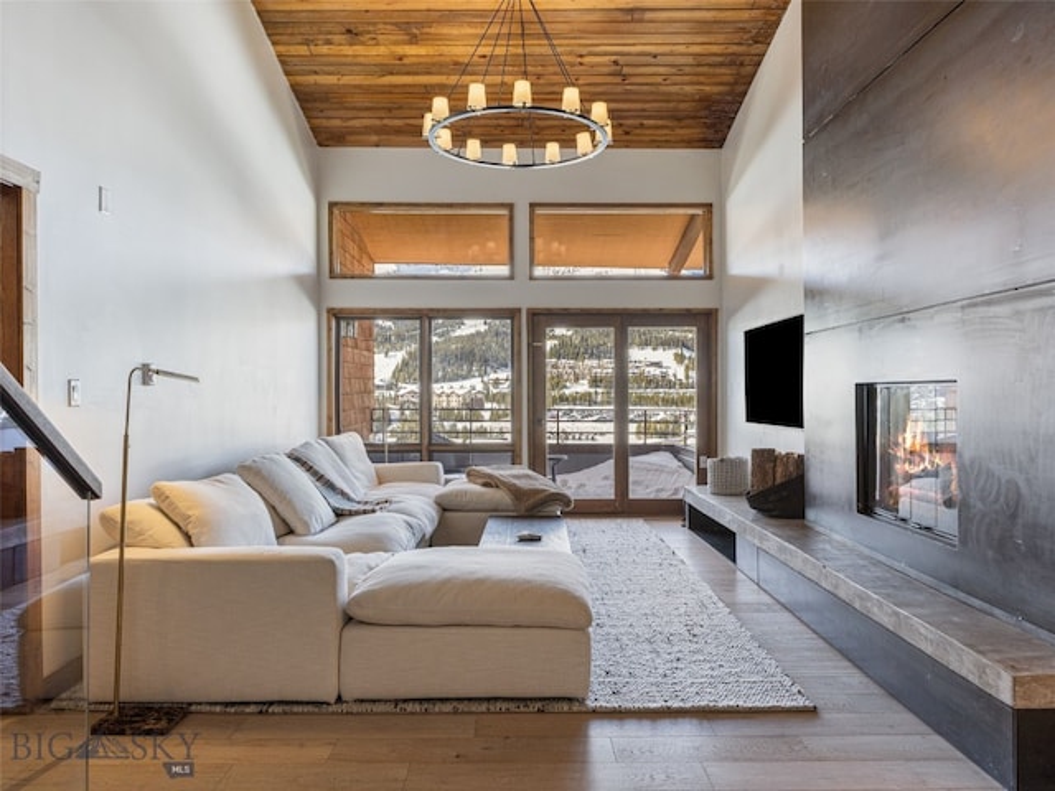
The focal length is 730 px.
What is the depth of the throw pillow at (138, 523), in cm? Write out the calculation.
Endpoints: (102, 530), (181, 530)
True span: about 31.3 cm
Span in the image = 181 - 102 = 79 px
Distance from the camera = focal length * true span / span in the image = 730 * 31.3 / 79 = 289.2 cm
